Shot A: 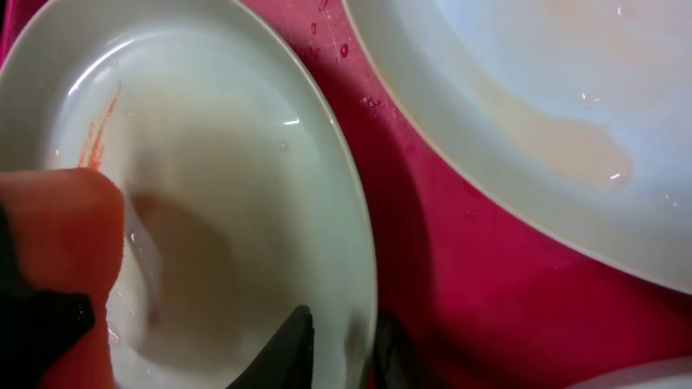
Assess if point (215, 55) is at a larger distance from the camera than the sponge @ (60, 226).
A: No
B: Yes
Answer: B
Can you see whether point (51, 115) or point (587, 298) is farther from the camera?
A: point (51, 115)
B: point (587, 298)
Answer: A
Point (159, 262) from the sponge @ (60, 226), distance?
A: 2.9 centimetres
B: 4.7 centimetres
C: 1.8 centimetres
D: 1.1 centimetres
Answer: B
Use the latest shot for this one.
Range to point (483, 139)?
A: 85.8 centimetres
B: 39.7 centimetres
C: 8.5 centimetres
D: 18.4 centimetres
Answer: C
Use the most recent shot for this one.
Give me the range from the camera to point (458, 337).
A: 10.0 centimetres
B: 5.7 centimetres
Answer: A
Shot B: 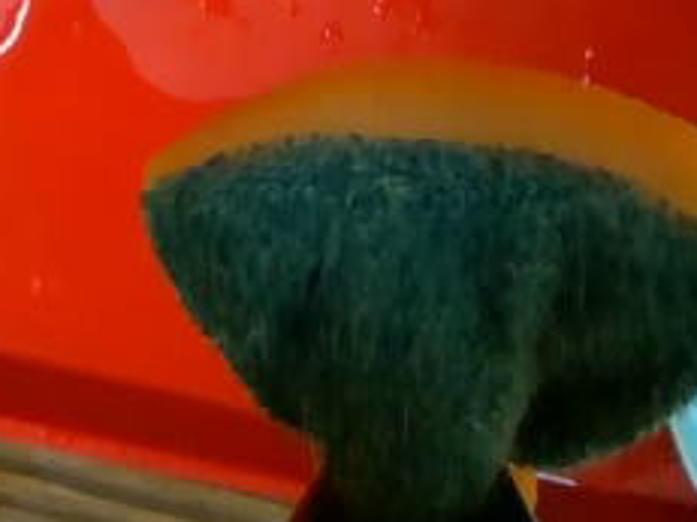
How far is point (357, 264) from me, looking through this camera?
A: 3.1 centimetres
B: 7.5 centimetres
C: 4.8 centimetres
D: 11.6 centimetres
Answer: B
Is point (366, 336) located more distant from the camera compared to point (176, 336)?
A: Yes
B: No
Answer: B
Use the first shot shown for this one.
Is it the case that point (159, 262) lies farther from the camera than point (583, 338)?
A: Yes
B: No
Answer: A
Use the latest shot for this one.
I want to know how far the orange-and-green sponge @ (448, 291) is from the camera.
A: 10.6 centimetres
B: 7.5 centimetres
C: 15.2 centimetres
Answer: B
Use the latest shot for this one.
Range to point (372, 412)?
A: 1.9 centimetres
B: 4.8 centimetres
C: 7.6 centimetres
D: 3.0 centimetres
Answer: C
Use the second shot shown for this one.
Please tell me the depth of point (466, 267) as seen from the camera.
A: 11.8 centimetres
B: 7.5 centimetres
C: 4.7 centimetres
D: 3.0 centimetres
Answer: B
